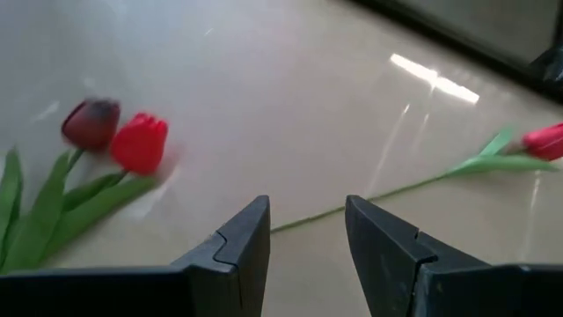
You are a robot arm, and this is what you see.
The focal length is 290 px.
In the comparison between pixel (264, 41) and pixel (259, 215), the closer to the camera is pixel (259, 215).
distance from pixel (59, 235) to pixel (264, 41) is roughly 25.6 centimeters
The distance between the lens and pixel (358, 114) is 28.7 centimeters.
